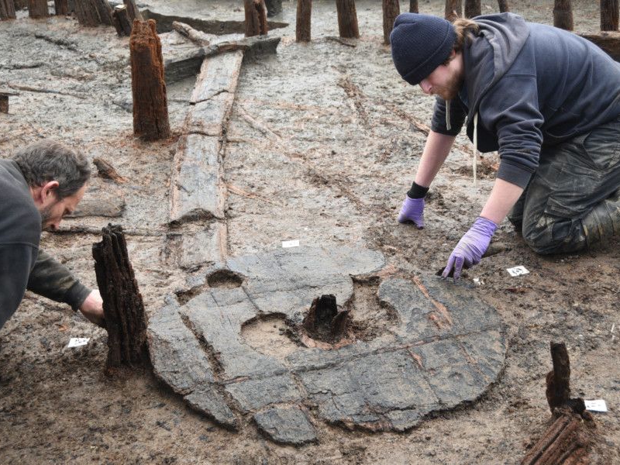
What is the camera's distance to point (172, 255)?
4164 mm

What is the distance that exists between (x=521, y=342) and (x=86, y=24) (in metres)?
8.35

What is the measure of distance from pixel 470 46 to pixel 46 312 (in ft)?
8.39

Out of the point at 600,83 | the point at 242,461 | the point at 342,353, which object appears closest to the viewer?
the point at 242,461

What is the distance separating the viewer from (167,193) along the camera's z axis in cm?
503

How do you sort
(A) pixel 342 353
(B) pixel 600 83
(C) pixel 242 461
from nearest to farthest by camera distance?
(C) pixel 242 461 < (A) pixel 342 353 < (B) pixel 600 83

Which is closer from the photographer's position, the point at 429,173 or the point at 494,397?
the point at 494,397

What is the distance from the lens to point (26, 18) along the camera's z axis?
10348mm

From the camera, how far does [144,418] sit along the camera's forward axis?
2908 millimetres

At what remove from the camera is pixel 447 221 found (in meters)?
4.48

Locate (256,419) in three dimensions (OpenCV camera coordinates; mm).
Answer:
(-217, 756, 2829)

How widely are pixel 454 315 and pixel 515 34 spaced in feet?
4.83

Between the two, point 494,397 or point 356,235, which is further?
point 356,235

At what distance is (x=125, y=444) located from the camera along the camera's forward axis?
9.11 feet

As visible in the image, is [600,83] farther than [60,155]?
Yes

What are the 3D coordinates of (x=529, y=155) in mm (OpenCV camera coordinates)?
(1076, -378, 3413)

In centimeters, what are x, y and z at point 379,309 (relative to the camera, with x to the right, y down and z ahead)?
(35, 39, 356)

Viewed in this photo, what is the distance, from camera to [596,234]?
3.90 metres

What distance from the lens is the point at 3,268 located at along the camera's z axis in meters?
2.58

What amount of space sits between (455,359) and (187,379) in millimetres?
1191

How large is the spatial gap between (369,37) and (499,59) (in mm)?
5579

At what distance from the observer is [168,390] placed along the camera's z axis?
3028 mm

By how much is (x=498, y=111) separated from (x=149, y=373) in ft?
6.87
